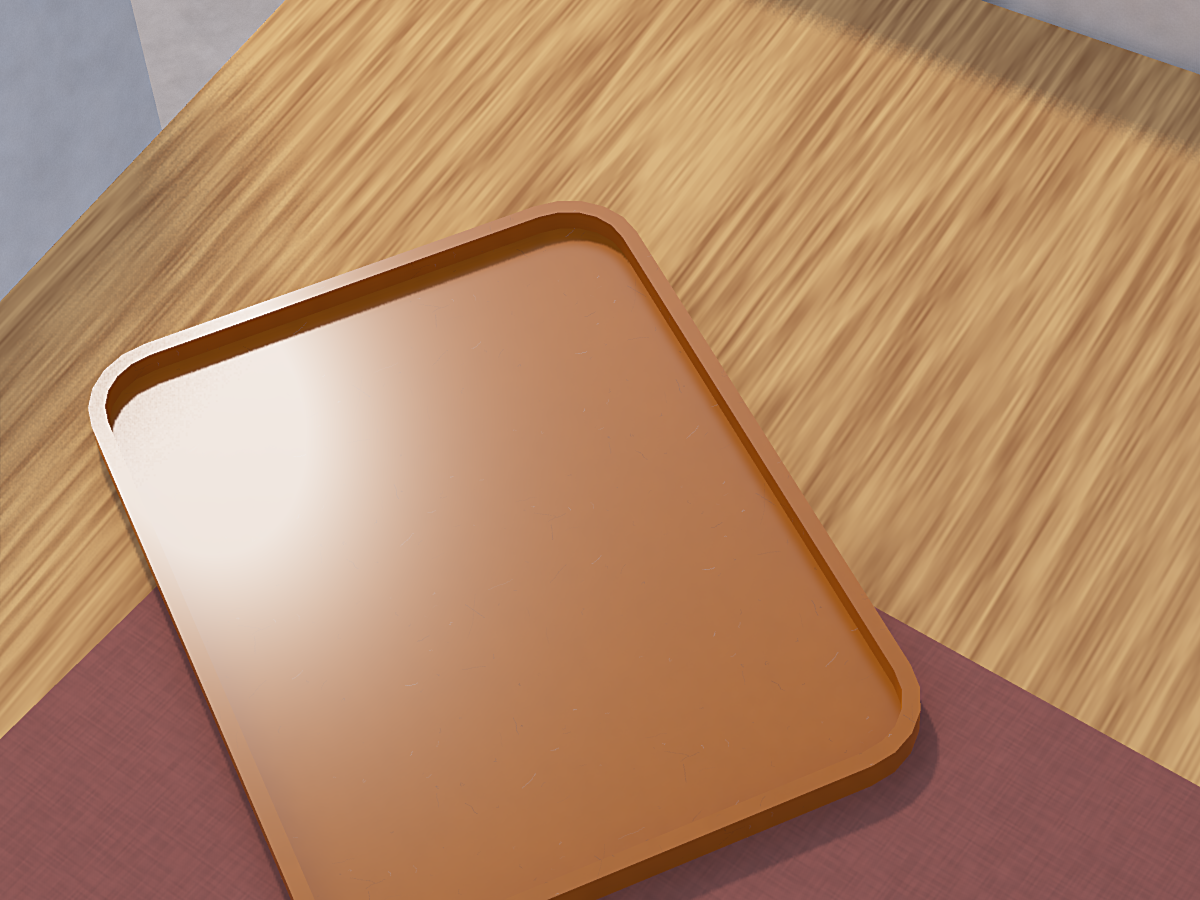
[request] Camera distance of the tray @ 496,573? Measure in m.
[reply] 0.939 meters
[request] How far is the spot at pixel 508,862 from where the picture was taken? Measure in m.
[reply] 0.868 meters
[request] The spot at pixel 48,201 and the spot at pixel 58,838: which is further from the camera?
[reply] the spot at pixel 48,201
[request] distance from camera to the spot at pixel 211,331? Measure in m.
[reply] 1.003 meters
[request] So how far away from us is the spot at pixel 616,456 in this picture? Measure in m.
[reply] 0.968 meters
